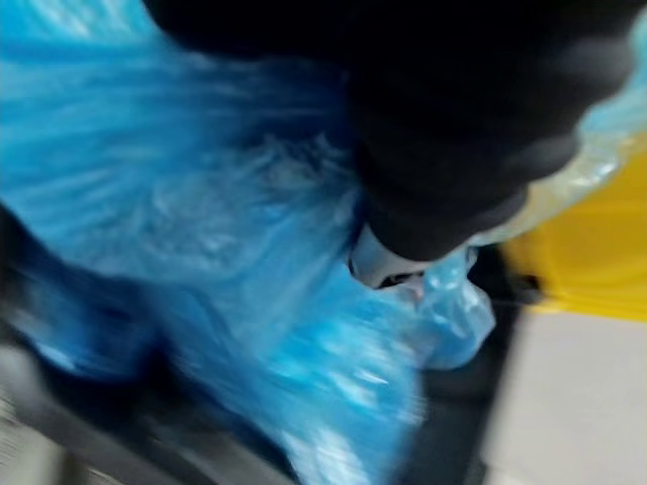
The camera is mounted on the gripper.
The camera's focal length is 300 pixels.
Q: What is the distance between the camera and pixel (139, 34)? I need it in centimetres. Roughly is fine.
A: around 9 cm
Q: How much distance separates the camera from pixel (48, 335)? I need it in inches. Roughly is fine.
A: around 6 in
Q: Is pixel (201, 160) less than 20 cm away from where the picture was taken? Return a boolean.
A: true
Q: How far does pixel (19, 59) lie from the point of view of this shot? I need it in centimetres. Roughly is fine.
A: around 9 cm
